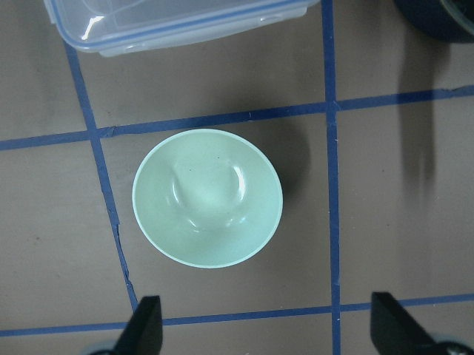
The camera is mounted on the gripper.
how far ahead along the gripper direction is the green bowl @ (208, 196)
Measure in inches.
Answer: About 8.2 in
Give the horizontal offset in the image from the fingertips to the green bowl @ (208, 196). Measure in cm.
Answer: Left: 4.5 cm
